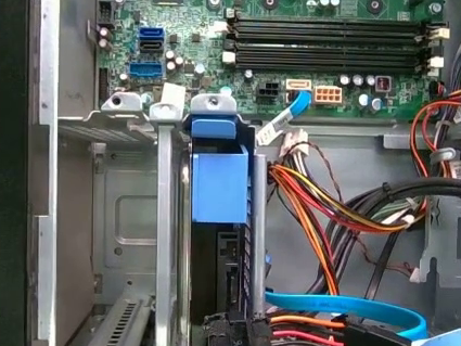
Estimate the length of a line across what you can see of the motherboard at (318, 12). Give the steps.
Actual size ≈ 24.9 cm
Edges: (99, 11), (443, 14)
Apparent size = √((443 − 99)² + (14 − 11)²) = 344 px
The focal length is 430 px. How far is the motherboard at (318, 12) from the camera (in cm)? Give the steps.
Distance from the camera = focal length × actual size / apparent size = 430 × 24.9 / 344 = 31.1 cm
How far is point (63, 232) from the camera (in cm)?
24.1
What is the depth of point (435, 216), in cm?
27.1
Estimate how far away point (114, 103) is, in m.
0.166
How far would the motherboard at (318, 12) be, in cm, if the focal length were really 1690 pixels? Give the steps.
Distance from the camera = focal length × actual size / apparent size = 1690 × 24.9 / 344 = 122.3 cm
